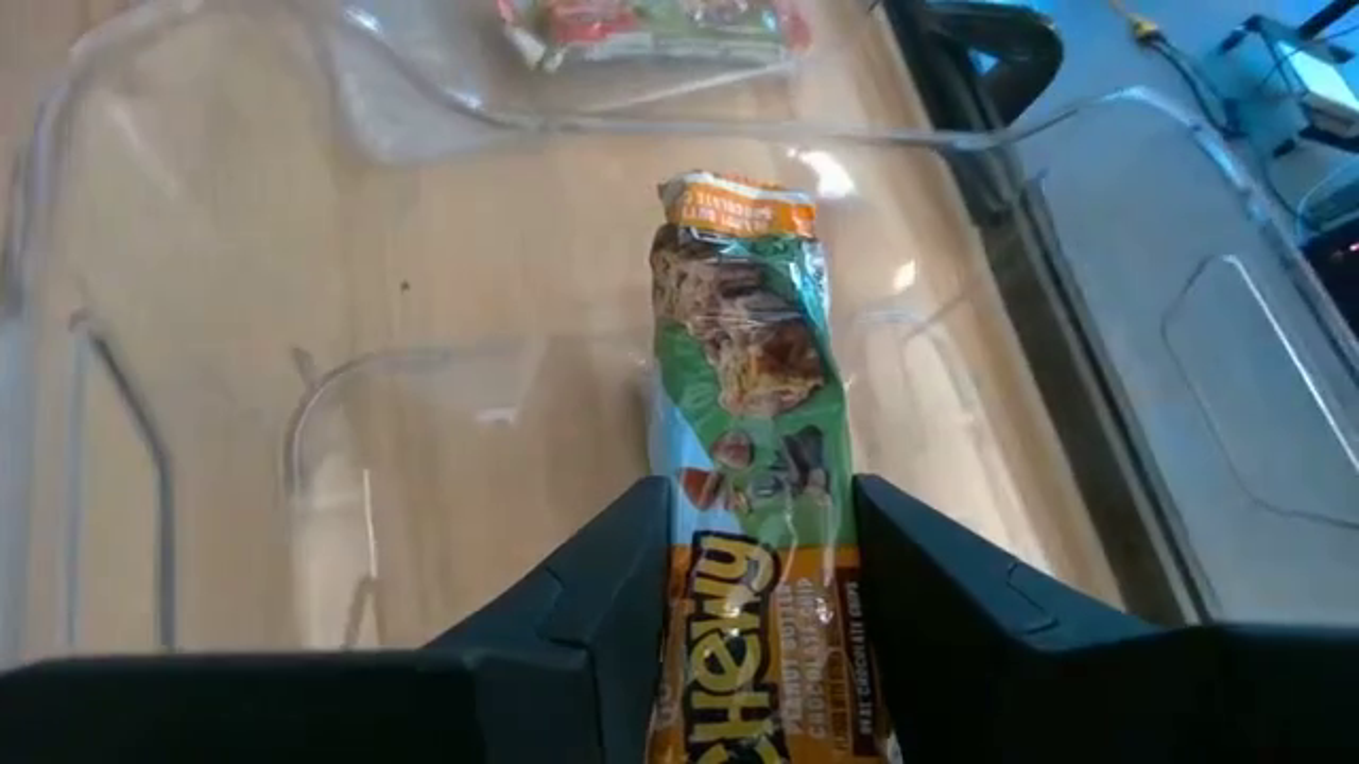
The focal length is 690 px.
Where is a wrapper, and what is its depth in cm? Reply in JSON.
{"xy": [767, 686], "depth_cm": 8.4}
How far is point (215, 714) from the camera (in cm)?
3.6
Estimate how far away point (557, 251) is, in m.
0.226
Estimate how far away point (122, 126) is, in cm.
19.0
